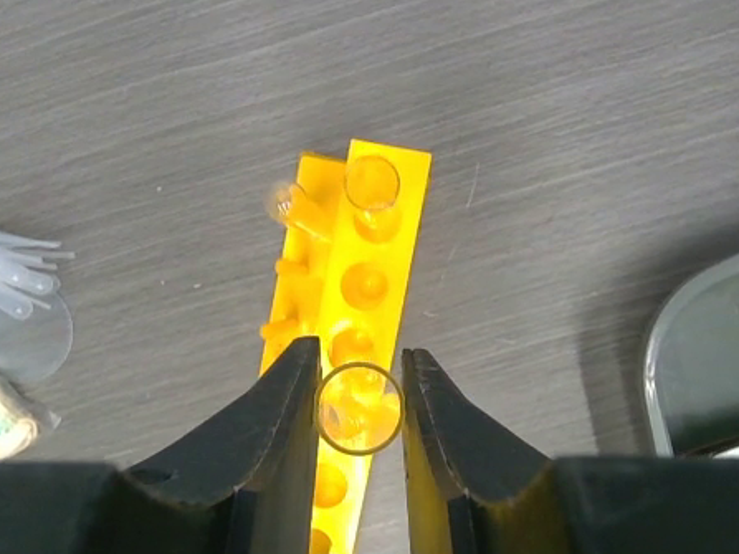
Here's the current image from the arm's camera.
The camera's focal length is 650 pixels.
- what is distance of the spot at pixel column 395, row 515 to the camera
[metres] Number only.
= 0.392
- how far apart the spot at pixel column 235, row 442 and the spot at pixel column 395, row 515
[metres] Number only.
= 0.329
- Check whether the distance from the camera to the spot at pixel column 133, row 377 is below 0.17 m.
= no
